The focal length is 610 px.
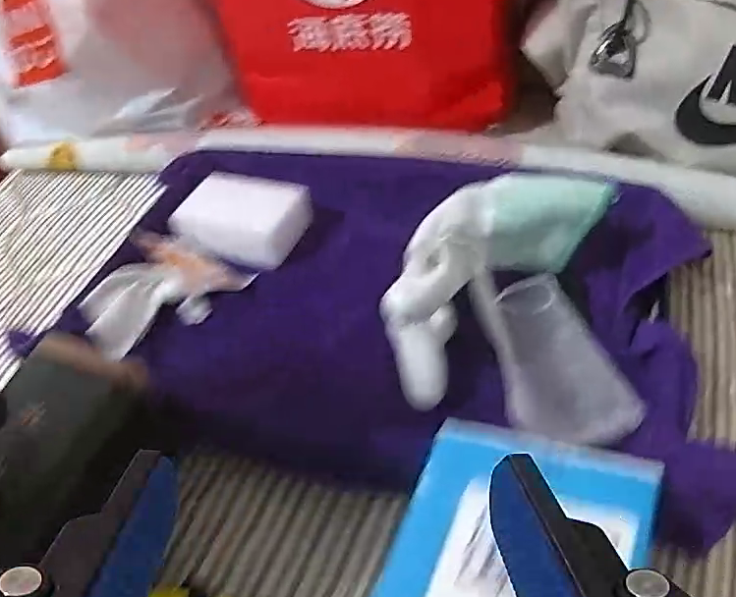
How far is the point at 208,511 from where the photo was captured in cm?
27.8

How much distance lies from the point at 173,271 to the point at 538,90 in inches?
12.80

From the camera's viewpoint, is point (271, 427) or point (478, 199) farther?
point (478, 199)

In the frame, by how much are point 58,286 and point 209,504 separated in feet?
0.782

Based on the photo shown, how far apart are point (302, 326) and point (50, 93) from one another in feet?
1.131

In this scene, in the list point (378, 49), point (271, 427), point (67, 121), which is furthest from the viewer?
point (67, 121)

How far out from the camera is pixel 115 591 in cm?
7.7

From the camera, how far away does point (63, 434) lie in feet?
0.793

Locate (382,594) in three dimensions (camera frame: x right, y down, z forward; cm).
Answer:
(0.6, 9.9, 18.5)

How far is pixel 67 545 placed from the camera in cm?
7.8

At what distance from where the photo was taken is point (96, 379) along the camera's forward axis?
26.3cm

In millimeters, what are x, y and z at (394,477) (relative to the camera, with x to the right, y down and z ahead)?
(12, 80, 263)

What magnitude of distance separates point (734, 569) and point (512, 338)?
16.4 centimetres

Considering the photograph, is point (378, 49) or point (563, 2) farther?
point (378, 49)

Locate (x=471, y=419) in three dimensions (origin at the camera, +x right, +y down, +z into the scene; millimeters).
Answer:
(50, 59, 287)

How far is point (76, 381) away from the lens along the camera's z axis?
263 millimetres

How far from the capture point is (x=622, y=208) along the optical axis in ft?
1.133

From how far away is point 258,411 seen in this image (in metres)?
0.272

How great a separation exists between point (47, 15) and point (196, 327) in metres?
0.309

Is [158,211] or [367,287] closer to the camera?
[367,287]

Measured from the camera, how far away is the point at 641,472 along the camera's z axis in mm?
201

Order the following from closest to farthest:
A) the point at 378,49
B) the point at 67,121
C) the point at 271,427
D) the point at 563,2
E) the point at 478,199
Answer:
1. the point at 271,427
2. the point at 478,199
3. the point at 563,2
4. the point at 378,49
5. the point at 67,121

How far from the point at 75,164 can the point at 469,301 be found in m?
0.395
